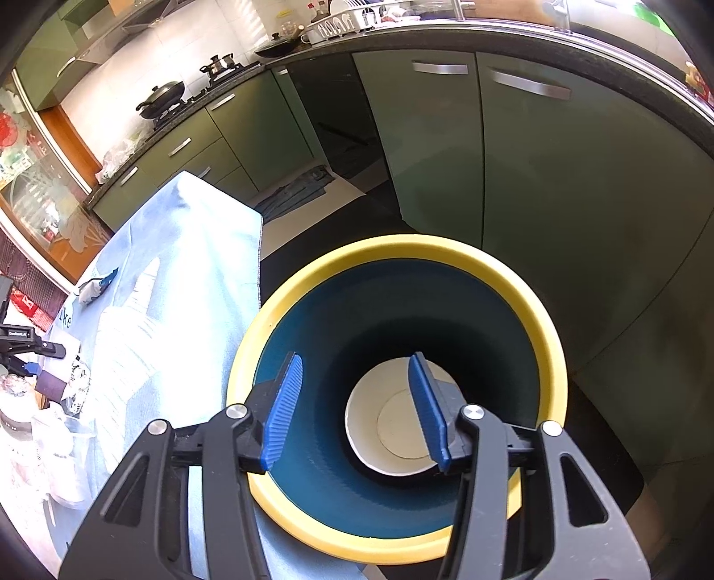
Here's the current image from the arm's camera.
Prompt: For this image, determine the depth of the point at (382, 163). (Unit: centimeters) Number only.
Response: 84.5

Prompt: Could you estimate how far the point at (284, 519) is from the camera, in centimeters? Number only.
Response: 12.1

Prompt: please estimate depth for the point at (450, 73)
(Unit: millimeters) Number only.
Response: 336

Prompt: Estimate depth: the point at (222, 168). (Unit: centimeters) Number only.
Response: 129.5

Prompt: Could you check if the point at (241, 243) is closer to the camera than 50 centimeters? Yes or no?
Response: Yes.

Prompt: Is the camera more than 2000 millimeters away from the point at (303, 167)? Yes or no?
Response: No.

